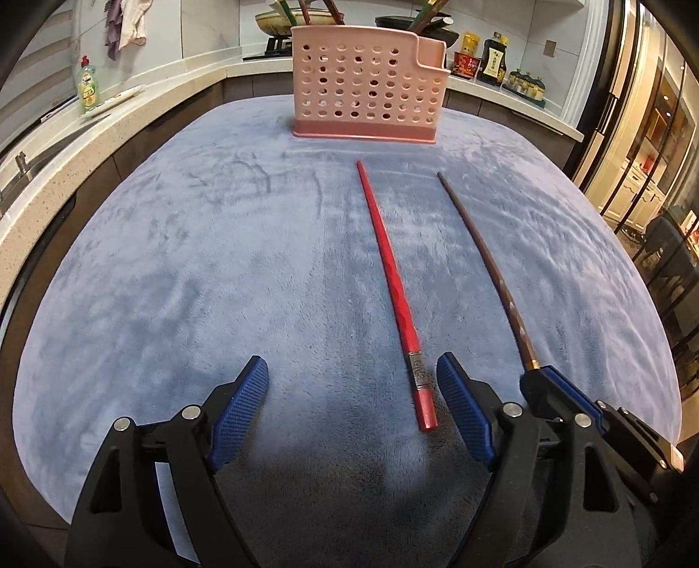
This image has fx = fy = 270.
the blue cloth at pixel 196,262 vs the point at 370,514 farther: the blue cloth at pixel 196,262
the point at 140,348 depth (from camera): 4.6in
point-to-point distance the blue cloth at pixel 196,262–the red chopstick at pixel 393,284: 5.0in
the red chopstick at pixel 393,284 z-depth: 6.0in
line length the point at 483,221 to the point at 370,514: 8.7in
